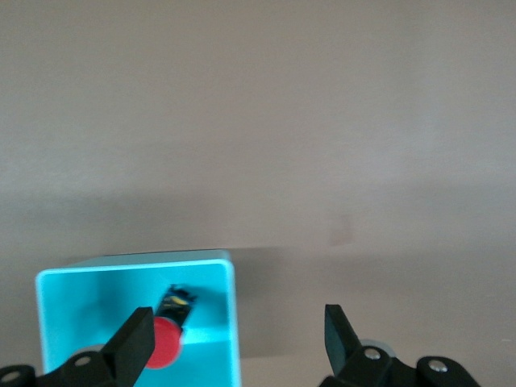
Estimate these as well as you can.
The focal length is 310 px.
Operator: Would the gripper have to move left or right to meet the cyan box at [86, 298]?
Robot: That's left.
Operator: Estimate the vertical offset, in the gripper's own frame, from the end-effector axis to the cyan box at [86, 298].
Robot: Move the gripper 37 mm down.
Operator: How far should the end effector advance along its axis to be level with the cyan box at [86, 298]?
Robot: That'd be 107 mm.
